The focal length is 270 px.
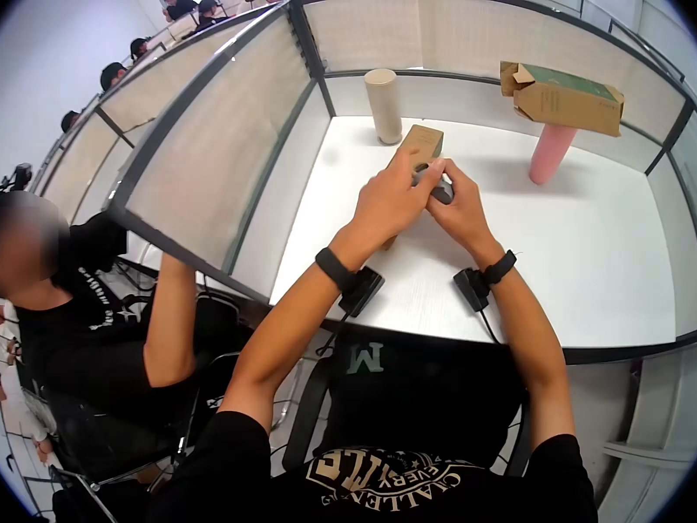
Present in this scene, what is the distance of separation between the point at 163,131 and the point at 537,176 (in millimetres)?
623

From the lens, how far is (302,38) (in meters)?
0.396

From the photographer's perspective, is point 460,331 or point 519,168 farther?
point 519,168

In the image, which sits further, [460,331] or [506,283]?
[460,331]

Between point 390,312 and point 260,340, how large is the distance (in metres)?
0.208

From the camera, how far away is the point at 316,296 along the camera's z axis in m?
0.308

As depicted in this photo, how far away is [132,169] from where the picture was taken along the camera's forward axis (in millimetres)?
177

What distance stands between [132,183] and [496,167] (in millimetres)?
596

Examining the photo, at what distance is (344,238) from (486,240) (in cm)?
20.2

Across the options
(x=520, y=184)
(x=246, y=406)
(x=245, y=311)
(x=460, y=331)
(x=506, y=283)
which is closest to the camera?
(x=246, y=406)

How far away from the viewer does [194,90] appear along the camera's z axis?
21.5 cm

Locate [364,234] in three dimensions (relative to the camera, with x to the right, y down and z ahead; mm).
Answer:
(19, -32, 316)

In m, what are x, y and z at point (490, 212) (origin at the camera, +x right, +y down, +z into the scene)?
(0.275, -0.092, 0.461)

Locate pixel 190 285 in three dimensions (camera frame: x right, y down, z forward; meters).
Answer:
(-0.219, 0.035, 0.327)

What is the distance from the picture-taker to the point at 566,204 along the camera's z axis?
422mm

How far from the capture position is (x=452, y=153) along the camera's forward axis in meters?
0.496

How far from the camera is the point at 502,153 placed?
47.7cm

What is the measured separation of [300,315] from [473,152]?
1.533 ft

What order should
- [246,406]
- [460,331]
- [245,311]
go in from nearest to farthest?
[246,406] < [460,331] < [245,311]

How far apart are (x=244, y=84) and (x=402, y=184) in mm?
273

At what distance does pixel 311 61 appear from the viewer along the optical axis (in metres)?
0.453

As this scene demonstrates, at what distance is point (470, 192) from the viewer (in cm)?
34.4
